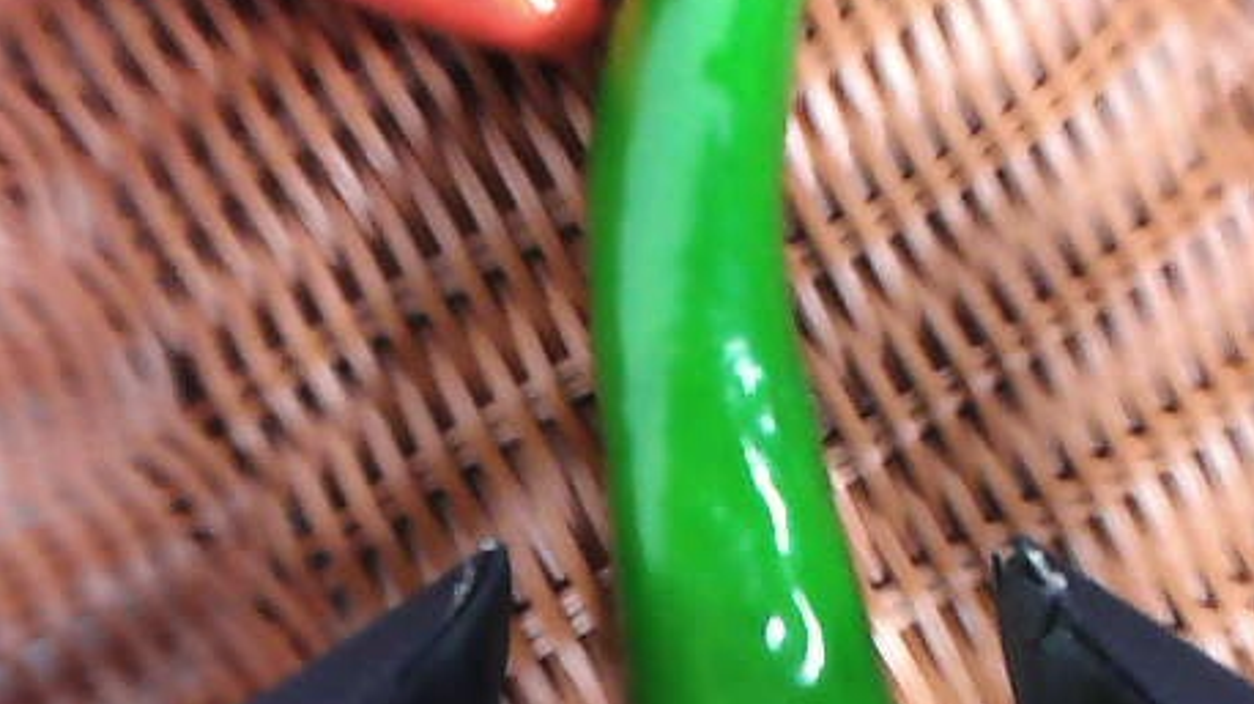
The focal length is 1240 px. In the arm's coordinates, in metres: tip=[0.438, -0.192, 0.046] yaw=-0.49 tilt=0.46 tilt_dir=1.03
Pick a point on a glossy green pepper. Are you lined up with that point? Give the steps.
Glossy green pepper: pixel (726, 469)
Spot straight below the gripper: (759, 584)
Error right in the image ~ -0.004 m
Error up in the image ~ 0.012 m
Image right, in the arm's axes = (cos(yaw), sin(yaw)) = (cos(-0.49), sin(-0.49)) = (0.882, -0.471)
Image up, in the arm's axes = (-sin(yaw), cos(yaw)) = (0.471, 0.882)
Move = error right * image right + error up * image up = -0.004 * (0.882, -0.471) + 0.012 * (0.471, 0.882) = (0.002, 0.012) m
New position = tip + move = (0.438, -0.192) + (0.002, 0.012) = (0.440, -0.180) m
Length of the move = sqrt(0.002**2 + 0.012**2) = 0.012 m
Lined up (within 0.02 m)? 0.012 < 0.02, so yes
